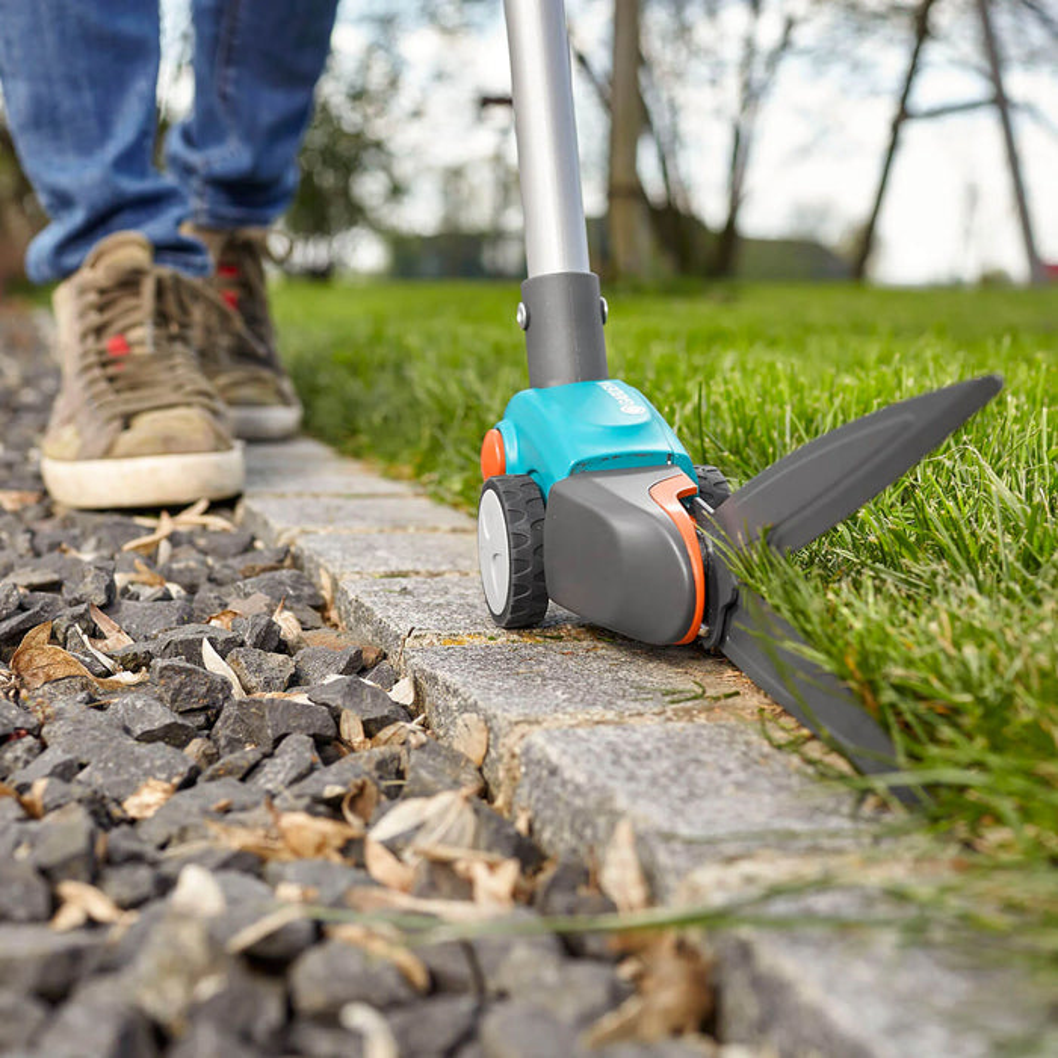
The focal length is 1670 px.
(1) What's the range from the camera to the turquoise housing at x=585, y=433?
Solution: 74.0 cm
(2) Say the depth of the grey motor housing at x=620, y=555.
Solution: 69.0 cm
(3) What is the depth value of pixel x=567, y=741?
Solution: 65.3 cm
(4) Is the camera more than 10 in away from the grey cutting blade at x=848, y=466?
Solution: yes
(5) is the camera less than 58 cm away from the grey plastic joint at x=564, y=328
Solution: no
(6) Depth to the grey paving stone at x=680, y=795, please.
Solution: 61.4 cm
